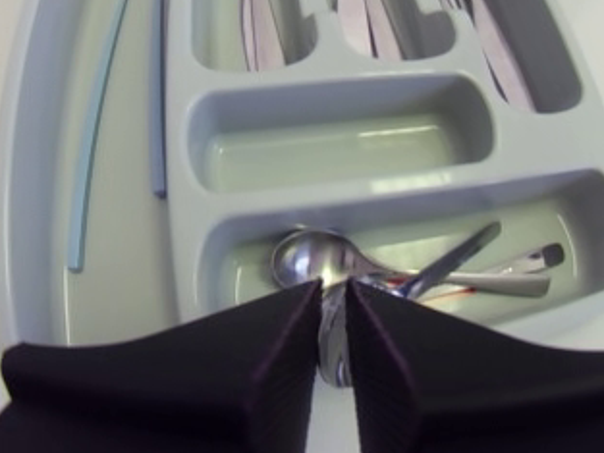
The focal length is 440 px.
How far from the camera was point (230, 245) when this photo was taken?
172mm

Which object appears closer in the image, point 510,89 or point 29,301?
point 29,301

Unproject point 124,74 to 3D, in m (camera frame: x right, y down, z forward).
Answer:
(-0.099, -0.081, 0.218)

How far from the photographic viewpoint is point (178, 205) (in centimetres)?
15.6

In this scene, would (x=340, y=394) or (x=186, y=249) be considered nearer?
(x=186, y=249)

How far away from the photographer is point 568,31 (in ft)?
0.601

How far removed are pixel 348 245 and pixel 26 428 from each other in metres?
0.142

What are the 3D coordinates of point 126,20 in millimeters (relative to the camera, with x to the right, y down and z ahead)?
(-109, -121, 229)

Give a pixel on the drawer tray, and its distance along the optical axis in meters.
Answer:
(29,197), 0.170 meters

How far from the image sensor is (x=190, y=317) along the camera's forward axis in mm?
149

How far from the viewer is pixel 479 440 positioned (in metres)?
0.043

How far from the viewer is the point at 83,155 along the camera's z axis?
19.9cm

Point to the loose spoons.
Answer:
(319,259)

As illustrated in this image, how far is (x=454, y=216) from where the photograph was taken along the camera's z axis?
0.188 m

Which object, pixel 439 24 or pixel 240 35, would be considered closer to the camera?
pixel 439 24

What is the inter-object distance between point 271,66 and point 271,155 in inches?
2.18

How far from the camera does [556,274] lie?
185 millimetres

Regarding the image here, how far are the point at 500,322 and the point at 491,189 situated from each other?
5.6cm

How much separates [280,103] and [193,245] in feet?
0.228
